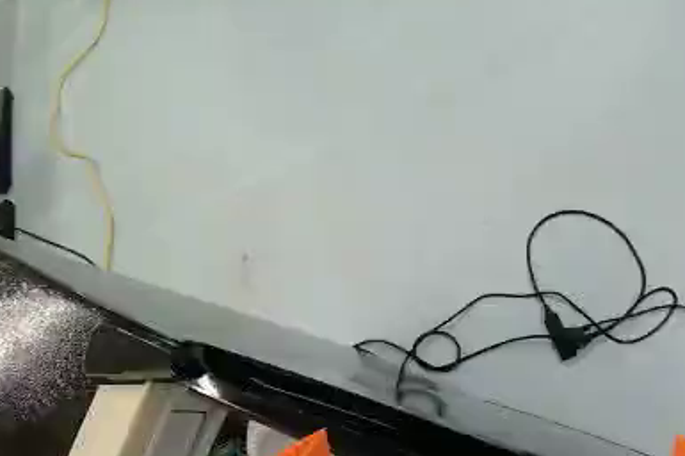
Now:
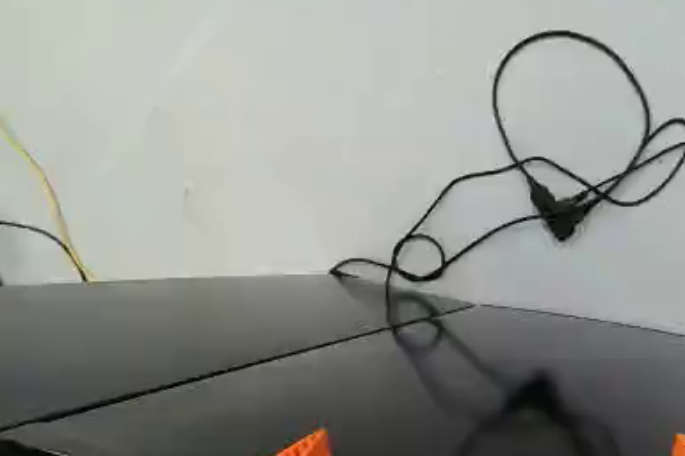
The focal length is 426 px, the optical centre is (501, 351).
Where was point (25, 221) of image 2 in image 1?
[70, 245]
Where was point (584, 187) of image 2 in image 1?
[588, 322]
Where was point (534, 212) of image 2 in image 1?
[545, 333]
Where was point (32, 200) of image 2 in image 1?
[89, 229]
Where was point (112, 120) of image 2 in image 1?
[200, 187]
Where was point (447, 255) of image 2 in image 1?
[462, 354]
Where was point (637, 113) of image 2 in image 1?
[636, 277]
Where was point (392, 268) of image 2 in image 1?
[410, 354]
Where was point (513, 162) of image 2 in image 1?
[534, 292]
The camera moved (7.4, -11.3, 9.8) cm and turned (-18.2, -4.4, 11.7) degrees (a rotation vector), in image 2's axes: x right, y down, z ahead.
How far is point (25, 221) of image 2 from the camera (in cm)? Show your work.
Same point in image 1: (70, 245)
Lens distortion: too large to triangulate
Estimated depth ≈ 145.6 cm
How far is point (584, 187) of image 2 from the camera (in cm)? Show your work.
Same point in image 1: (588, 322)
Lens distortion: small
Corrected for the turn = (588, 322) rotated by (18.2, 4.4, -11.7) degrees = (608, 154)
Shift in y = 154 - 187 = -33 px
Pixels from centre = 154 - 351 = -197 px
Depth = (focal length × move down - pixels from centre × move ahead) / shift = (426 × (-11.3) - (-197) × 9.8) / (-33) = (-4813.8 - (-1930.6)) / (-33) = -2883.2 / (-33) = 87.4 cm
